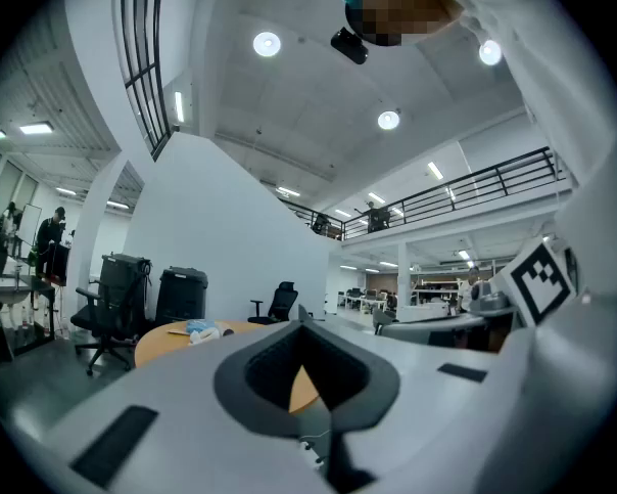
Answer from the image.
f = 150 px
Range to point (249, 267)?
1: 32.5 feet
2: 8.2 feet
3: 64.6 feet
4: 16.4 feet
2
How much is the distance from point (385, 282) to point (249, 267)?
1: 15.0 feet
2: 10.0 feet
3: 34.1 feet
4: 22.6 feet
4
Depth reading at point (419, 314)?
1: 4.7 feet
2: 7.2 feet
1
ok so point (195, 275) and point (338, 241), which one is further away from the camera in this shot
1: point (338, 241)
2: point (195, 275)
1
